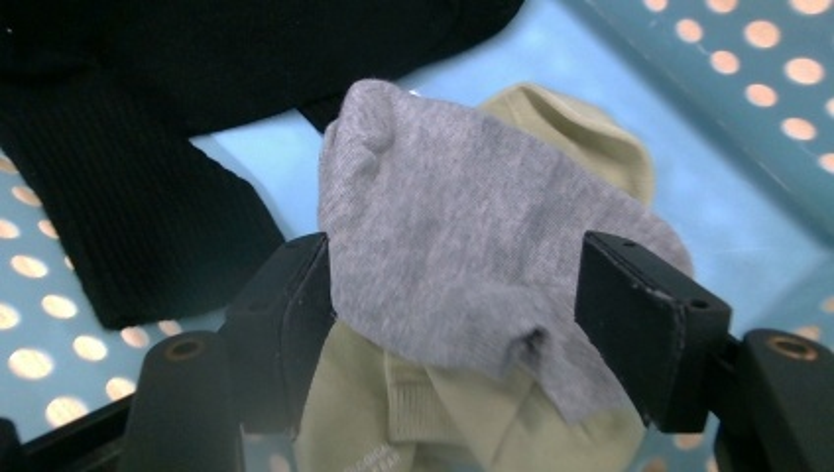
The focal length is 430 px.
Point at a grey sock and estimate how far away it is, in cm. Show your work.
Pixel: (459, 207)
Edge pixels: (427, 362), (538, 141)
Apparent size = √((538 − 427)² + (362 − 141)²) = 247 px
Physical size ≈ 7.8 cm
Distance = focal length × physical size ÷ apparent size = 430 × 7.8 ÷ 247 = 13.6 cm
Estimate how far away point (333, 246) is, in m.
0.135
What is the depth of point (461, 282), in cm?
13.8
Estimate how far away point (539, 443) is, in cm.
13.5
